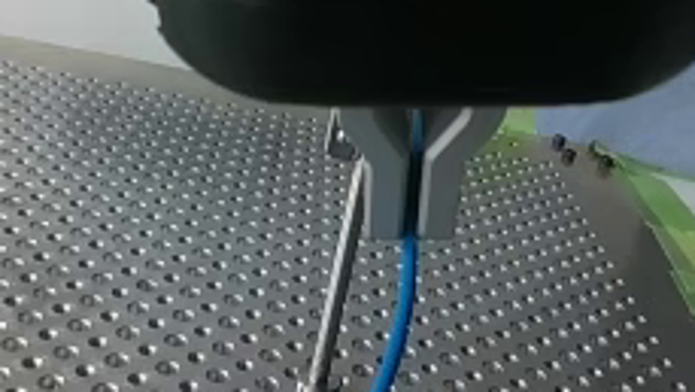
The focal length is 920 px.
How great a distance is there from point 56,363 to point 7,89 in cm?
30.9

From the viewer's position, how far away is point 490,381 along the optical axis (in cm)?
40.5

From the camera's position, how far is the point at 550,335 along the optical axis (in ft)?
1.49

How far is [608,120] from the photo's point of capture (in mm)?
945

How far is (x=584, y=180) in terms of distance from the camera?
2.205 ft

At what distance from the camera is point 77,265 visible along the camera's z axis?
1.394 ft

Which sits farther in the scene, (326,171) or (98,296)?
(326,171)

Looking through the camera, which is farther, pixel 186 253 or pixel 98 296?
pixel 186 253

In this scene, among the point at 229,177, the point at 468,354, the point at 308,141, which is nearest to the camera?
the point at 468,354

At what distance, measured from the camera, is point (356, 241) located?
34.2 centimetres

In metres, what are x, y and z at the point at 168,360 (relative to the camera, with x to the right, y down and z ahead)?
(-0.072, 0.066, 0.372)

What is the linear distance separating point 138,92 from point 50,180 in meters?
0.17

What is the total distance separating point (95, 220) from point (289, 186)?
5.12 inches

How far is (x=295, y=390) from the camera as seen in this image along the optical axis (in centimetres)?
37.1

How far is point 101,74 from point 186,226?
24.0 centimetres

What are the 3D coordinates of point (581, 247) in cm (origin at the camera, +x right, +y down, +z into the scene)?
(14.1, 3.1, 55.9)

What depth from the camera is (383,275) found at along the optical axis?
478 millimetres

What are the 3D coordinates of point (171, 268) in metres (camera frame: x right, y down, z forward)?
(-0.084, 0.035, 0.438)

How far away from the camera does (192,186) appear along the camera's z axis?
52.7 cm

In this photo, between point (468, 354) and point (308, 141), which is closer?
point (468, 354)

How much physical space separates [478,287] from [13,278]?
22.9 centimetres

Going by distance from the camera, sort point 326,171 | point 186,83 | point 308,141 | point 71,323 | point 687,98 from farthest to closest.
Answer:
point 687,98
point 186,83
point 308,141
point 326,171
point 71,323
